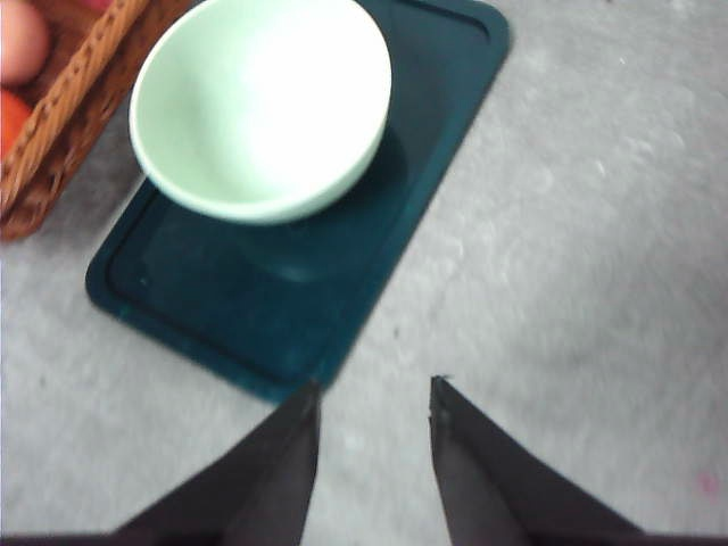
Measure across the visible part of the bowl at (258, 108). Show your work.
Physical span ~ 13.0 cm
Edges: (130, 112), (387, 112)
Apparent span = 387 - 130 = 257 px
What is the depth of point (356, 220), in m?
0.29
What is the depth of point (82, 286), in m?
0.31
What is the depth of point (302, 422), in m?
0.10
